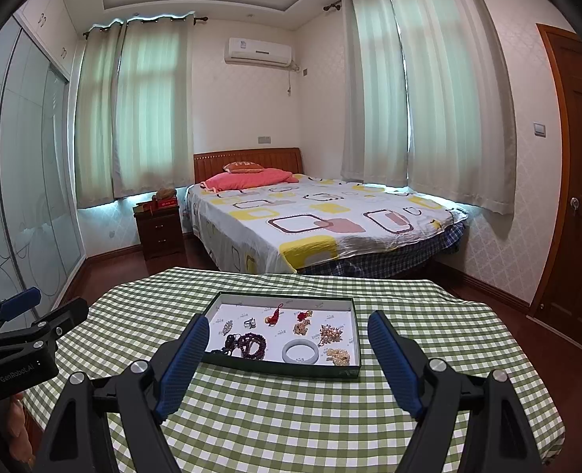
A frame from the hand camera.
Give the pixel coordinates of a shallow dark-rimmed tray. 283,368
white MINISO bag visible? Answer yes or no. No.
